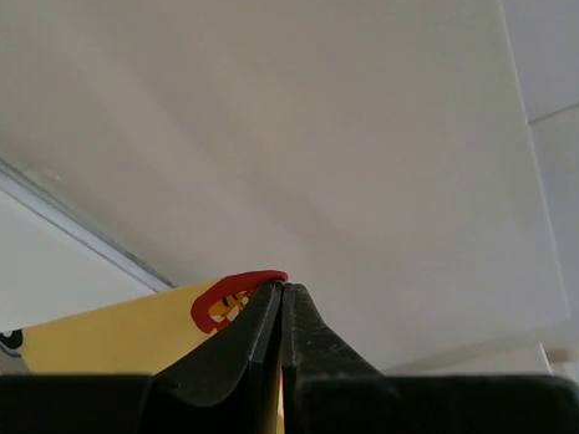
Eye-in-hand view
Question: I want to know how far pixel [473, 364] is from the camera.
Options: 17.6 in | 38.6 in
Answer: 38.6 in

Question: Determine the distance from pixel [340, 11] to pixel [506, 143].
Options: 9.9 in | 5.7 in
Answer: 9.9 in

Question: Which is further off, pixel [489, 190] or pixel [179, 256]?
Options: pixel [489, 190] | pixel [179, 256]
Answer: pixel [179, 256]

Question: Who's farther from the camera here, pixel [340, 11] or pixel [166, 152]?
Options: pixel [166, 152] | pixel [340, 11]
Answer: pixel [166, 152]

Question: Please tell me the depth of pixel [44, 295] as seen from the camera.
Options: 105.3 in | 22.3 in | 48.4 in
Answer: 22.3 in

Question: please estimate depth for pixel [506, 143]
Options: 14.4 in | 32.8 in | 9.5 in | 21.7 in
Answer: 21.7 in

